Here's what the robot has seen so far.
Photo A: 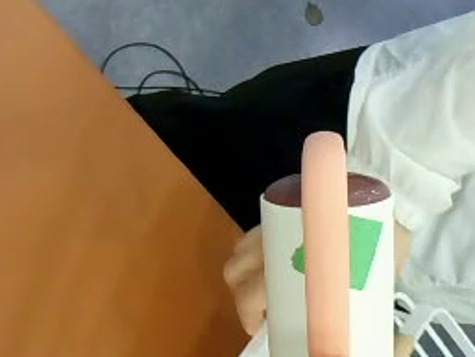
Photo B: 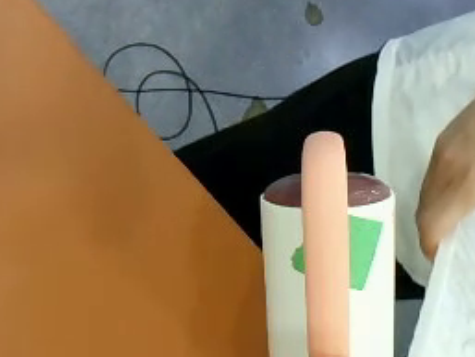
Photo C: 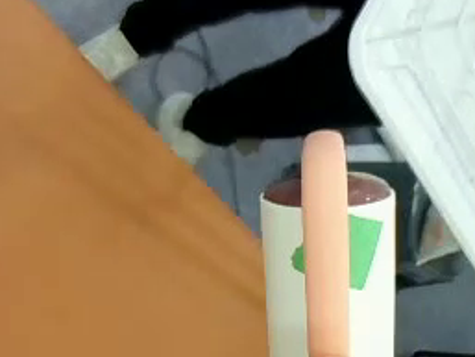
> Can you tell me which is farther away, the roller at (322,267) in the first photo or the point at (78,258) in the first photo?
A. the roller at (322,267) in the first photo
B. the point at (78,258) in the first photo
B
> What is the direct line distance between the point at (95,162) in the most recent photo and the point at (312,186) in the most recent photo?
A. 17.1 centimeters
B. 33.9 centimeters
B
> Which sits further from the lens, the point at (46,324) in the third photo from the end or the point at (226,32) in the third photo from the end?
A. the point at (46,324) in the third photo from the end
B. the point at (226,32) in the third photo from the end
B
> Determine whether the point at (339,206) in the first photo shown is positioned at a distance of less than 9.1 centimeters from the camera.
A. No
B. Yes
A
